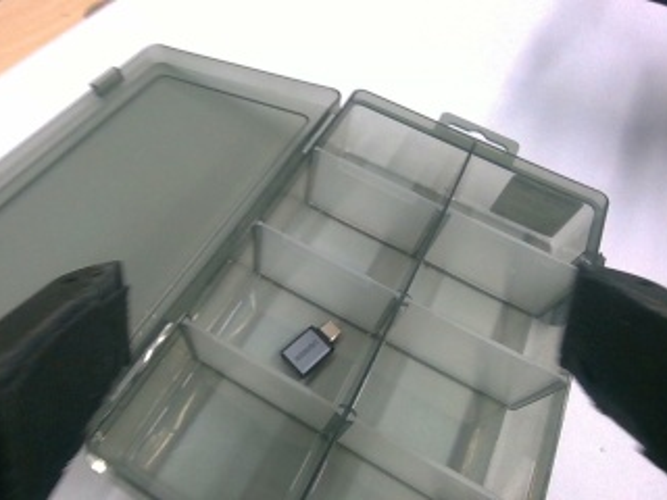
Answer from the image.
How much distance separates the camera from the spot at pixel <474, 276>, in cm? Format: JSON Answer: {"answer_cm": 21.9}
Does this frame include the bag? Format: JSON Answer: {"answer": false}
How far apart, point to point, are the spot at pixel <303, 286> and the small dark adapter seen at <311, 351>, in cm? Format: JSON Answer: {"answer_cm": 2.8}
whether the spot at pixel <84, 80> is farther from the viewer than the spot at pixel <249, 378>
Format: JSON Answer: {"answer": true}
